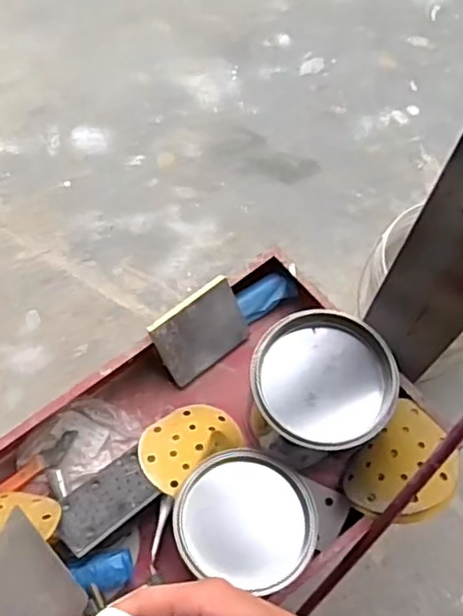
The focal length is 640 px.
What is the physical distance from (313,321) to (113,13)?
5.764ft

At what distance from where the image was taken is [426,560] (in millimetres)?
1369

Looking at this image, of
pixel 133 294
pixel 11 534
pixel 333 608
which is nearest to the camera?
pixel 11 534

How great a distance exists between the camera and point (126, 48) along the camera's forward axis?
2.057 meters

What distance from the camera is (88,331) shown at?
5.312 feet

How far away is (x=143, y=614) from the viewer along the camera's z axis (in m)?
0.347

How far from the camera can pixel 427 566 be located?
1.365 m

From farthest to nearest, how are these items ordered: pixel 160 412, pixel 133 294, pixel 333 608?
1. pixel 133 294
2. pixel 333 608
3. pixel 160 412

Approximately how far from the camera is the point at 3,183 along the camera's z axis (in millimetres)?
1728

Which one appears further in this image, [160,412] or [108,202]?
[108,202]

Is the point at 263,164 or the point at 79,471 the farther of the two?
the point at 263,164

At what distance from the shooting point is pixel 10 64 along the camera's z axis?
187.6 centimetres

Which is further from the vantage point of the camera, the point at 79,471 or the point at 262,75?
the point at 262,75

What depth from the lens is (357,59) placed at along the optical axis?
6.098 ft

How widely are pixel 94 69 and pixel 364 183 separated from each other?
0.920 meters

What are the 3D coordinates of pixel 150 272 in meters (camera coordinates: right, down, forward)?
(-0.216, -0.088, 1.655)

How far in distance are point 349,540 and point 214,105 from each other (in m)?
1.435

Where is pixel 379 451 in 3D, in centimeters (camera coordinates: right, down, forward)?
(17.0, 17.0, 75.0)

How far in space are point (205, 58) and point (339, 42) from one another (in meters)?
0.399

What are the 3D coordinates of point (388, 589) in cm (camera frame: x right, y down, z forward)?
(32.8, 59.7, 133.3)

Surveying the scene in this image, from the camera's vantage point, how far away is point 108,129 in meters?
1.801

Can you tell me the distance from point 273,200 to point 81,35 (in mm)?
898

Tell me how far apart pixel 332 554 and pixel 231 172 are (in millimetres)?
1234
